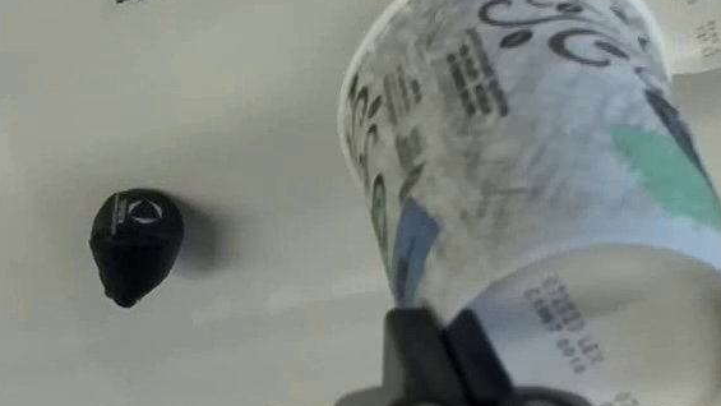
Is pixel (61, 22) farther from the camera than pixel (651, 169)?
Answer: Yes
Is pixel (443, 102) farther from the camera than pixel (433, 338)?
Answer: Yes
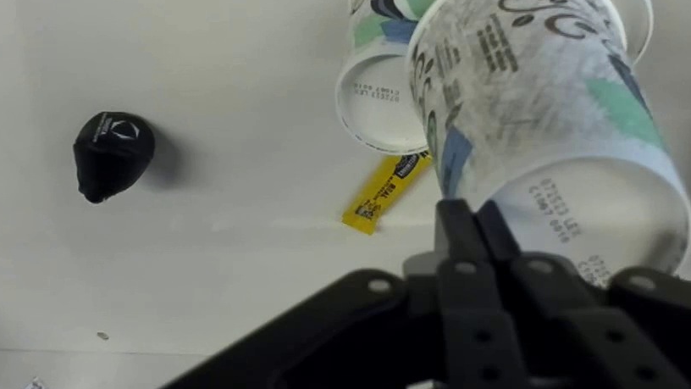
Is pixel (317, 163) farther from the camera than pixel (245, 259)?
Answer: No
